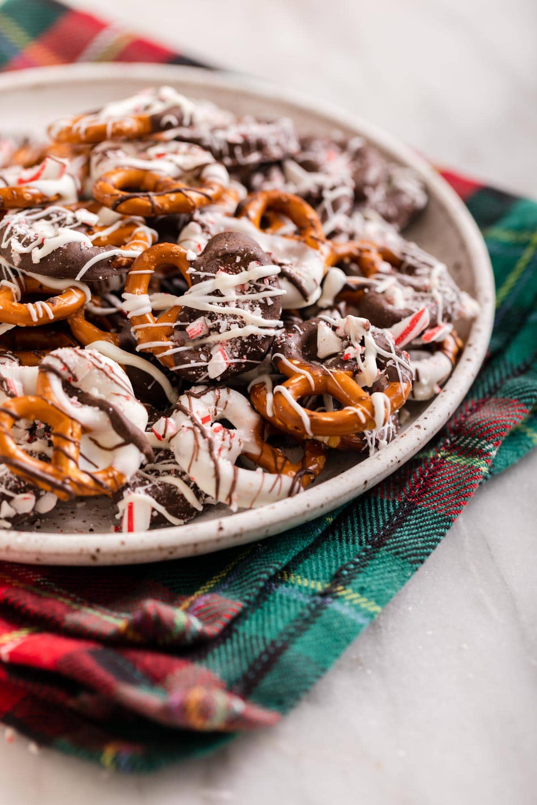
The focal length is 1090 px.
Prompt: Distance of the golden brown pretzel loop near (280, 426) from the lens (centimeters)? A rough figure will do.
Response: 32

